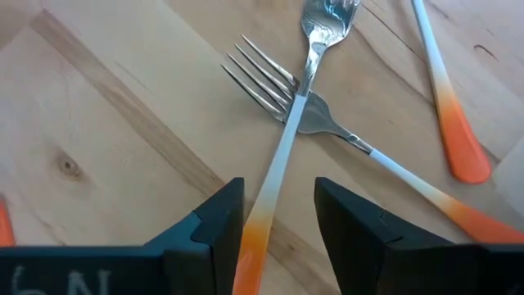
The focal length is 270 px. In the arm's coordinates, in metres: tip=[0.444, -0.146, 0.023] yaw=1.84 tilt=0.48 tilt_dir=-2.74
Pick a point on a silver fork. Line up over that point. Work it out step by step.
Silver fork: pixel (286, 134)
Going straight down, the gripper lands at: (284, 190)
Offset right in the picture: about 0.001 m
Offset up in the picture: about 0.028 m
Picture right, in the arm's axes = (cos(yaw), sin(yaw)) = (cos(1.84), sin(1.84)) = (-0.266, 0.964)
Picture up, in the arm's axes = (-sin(yaw), cos(yaw)) = (-0.964, -0.266)
Move = offset right * picture right + offset up * picture up = 0.001 * (-0.266, 0.964) + 0.028 * (-0.964, -0.266) = (-0.027, -0.006) m
Target = tip + move = (0.444, -0.146) + (-0.027, -0.006) = (0.417, -0.152) m
Distance to move = sqrt((-0.027)^2 + (-0.006)^2) = 0.028 m
Lined up to begin with (within 0.02 m)? 0.028 >= 0.02, so no
